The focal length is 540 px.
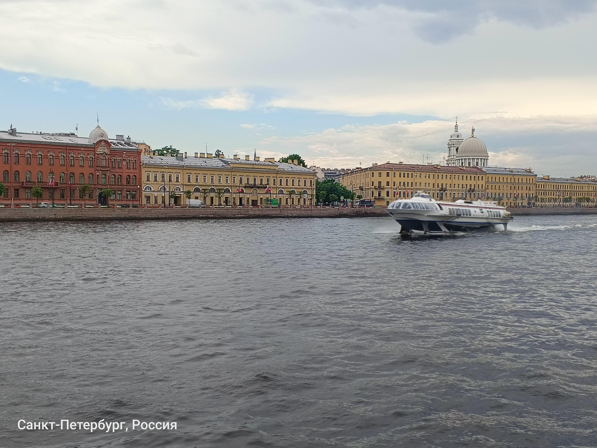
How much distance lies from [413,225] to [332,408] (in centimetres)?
4226

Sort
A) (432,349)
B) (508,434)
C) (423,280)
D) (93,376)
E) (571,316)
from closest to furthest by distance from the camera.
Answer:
(508,434), (93,376), (432,349), (571,316), (423,280)

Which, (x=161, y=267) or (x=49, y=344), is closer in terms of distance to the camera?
(x=49, y=344)

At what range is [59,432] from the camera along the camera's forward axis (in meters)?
8.36

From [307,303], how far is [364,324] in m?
3.34

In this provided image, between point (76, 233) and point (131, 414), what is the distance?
4471 cm

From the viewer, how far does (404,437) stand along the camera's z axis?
27.5 feet

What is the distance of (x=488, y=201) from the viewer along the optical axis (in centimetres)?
6881

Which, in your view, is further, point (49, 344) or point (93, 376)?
point (49, 344)

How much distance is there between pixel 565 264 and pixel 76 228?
48.3 meters

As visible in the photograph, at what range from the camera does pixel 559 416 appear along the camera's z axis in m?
9.10

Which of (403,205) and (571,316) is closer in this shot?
(571,316)

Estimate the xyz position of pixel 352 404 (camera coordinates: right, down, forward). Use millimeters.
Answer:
(952, 3171, 9453)

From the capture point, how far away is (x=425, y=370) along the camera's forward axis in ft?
36.7

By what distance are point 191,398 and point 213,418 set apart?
894 mm

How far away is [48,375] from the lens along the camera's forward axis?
10.6 meters

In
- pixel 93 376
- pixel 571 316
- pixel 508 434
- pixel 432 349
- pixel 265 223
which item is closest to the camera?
pixel 508 434

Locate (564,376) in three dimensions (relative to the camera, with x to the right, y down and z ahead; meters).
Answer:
(5.39, 3.09, 10.88)

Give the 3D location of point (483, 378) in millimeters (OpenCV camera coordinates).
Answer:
(3697, 3095, 10742)

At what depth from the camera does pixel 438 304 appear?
58.6 feet

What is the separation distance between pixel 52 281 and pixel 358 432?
17.4 m

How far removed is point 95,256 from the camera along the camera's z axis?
31.0 metres

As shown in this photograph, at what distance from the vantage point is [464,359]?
1188 cm
